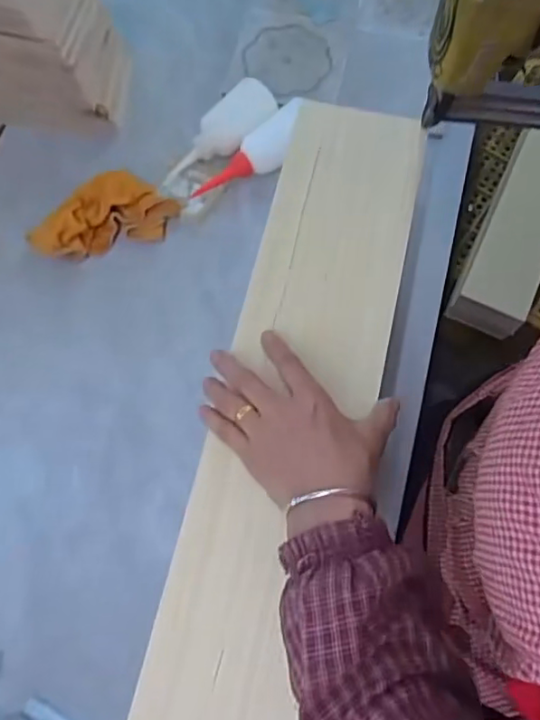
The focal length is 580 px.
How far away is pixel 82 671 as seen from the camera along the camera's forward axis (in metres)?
0.584

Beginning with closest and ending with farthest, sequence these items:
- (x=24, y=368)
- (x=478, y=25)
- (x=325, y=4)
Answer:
(x=478, y=25) → (x=24, y=368) → (x=325, y=4)

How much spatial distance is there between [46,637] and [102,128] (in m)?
0.583

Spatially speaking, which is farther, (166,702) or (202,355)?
(202,355)

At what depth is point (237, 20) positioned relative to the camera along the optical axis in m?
0.813

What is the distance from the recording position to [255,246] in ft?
2.334

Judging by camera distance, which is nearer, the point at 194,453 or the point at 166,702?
the point at 166,702

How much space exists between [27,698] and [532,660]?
52.5 cm

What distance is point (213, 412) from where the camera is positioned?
435 millimetres

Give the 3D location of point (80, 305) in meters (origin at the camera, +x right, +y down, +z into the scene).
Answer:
(-0.214, -0.064, 0.696)

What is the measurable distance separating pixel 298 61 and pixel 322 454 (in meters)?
0.620

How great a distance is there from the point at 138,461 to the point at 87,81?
0.440 m

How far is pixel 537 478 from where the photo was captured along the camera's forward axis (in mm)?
234

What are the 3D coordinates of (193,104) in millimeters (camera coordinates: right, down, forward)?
(-98, -342, 778)

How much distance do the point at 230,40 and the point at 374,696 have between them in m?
0.812

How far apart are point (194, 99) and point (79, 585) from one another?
60.5 centimetres

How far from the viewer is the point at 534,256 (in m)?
1.071

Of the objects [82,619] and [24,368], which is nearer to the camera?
[82,619]

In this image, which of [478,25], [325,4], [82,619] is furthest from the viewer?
[325,4]

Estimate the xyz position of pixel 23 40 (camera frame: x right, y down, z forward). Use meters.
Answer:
(-0.252, -0.333, 0.625)

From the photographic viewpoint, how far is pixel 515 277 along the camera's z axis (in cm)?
108.0

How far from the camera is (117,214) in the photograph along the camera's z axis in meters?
0.704

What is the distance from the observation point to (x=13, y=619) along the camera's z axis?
60.7 cm
